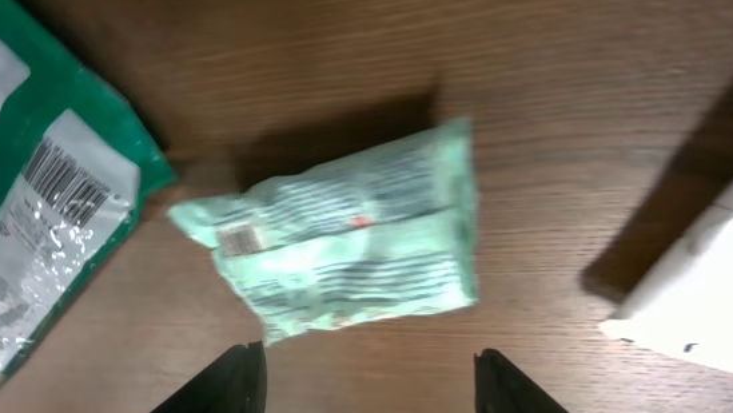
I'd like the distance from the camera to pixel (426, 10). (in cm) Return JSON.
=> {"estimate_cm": 15.8}
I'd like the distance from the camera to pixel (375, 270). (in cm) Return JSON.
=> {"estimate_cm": 15.4}
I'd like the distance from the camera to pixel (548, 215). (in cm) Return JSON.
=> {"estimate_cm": 17.9}
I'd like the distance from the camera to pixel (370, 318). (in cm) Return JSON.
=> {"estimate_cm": 16.5}
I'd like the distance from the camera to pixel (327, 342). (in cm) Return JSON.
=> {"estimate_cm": 23.1}
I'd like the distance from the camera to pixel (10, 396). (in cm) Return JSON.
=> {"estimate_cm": 31.7}
